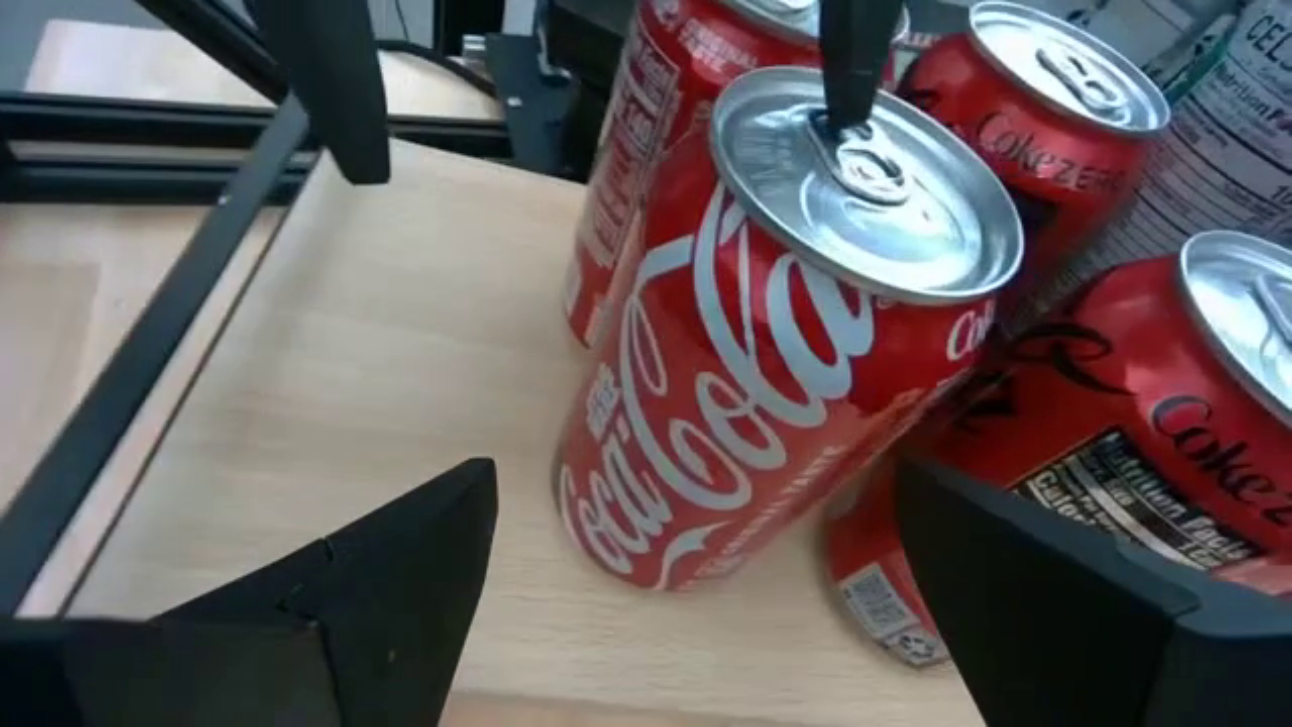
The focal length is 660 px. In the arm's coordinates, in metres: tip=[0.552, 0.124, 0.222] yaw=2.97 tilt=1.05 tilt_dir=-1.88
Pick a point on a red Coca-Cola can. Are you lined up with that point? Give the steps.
Red Coca-Cola can: pixel (822, 255)
Where the gripper would land if it went straight down: (611, 624)
Gap right in the image ≈ 0.006 m
Gap up in the image ≈ 0.013 m
Image right, in the arm's axes = (cos(yaw), sin(yaw)) = (cos(2.97), sin(2.97)) = (-0.985, 0.171)
Image up, in the arm's axes = (-sin(yaw), cos(yaw)) = (-0.171, -0.985)
Move = gap right * image right + gap up * image up = 0.006 * (-0.985, 0.171) + 0.013 * (-0.171, -0.985) = (-0.008, -0.012) m
Target = tip + move = (0.552, 0.124) + (-0.008, -0.012) = (0.544, 0.112) m
Length of the move = sqrt((-0.008)^2 + (-0.012)^2) = 0.014 m
Lined up (within 0.02 m)? 0.014 < 0.02, so yes
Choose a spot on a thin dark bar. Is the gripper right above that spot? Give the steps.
Thin dark bar: pixel (43, 507)
Where the gripper would land if it went straight down: (611, 624)
Gap right in the image ≈ -0.118 m
Gap up in the image ≈ 0.002 m
Image right, in the arm's axes = (cos(yaw), sin(yaw)) = (cos(2.97), sin(2.97)) = (-0.985, 0.171)
Image up, in the arm's axes = (-sin(yaw), cos(yaw)) = (-0.171, -0.985)
Move = gap right * image right + gap up * image up = -0.118 * (-0.985, 0.171) + 0.002 * (-0.171, -0.985) = (0.116, -0.022) m
Target = tip + move = (0.552, 0.124) + (0.116, -0.022) = (0.668, 0.102) m
Length of the move = sqrt(0.116^2 + (-0.022)^2) = 0.118 m
Lined up (within 0.02 m)? 0.118 >= 0.02, so no
